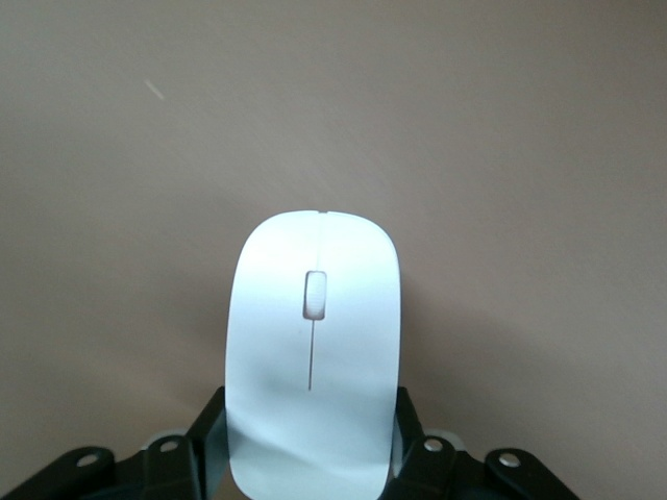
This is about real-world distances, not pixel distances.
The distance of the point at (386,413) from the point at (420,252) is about 0.099 metres.
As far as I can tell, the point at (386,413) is 0.133 metres from the camera.
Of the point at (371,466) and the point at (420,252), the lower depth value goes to the point at (371,466).
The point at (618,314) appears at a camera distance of 0.209 metres.
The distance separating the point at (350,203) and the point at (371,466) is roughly 0.125 metres.
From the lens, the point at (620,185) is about 0.207 metres away.
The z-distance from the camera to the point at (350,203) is 0.212 metres.
